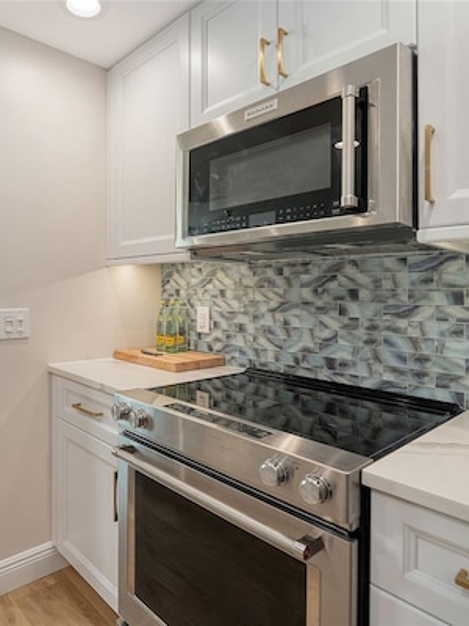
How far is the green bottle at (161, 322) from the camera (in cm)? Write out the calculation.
Edge pixels: (164, 299), (159, 351)
True span ≈ 25.1 cm
Span in the image = √((164 − 159)² + (351 − 299)²) = 52 px
Focal length ≈ 460 px
Depth = focal length × true span ÷ span in the image = 460 × 25.1 ÷ 52 = 222.0 cm
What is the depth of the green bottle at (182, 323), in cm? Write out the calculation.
Edge pixels: (182, 300), (182, 352)
True span ≈ 24.5 cm
Span in the image = 352 − 300 = 52 px
Depth = focal length × true span ÷ span in the image = 460 × 24.5 ÷ 52 = 216.7 cm
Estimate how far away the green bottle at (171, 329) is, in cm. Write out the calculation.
Edge pixels: (171, 300), (170, 352)
True span ≈ 24.7 cm
Span in the image = √((171 − 170)² + (352 − 300)²) = 52 px
Depth = focal length × true span ÷ span in the image = 460 × 24.7 ÷ 52 = 218.5 cm
